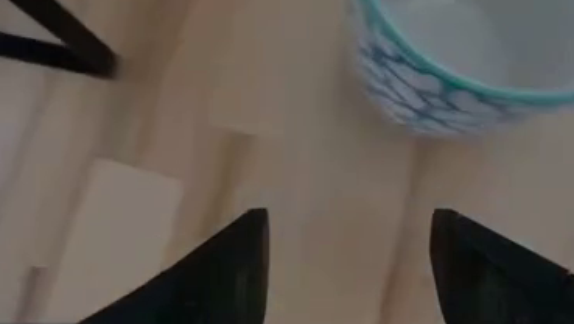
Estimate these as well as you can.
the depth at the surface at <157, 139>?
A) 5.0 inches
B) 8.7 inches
B
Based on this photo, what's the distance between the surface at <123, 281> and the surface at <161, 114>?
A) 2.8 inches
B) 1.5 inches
A
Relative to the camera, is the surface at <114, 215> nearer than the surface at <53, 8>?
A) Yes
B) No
B
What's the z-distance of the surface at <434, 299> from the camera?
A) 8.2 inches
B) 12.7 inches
A
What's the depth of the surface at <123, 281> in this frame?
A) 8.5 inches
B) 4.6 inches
A
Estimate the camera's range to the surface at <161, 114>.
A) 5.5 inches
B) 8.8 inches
B
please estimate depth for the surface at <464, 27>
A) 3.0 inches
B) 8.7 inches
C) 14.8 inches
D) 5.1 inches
B
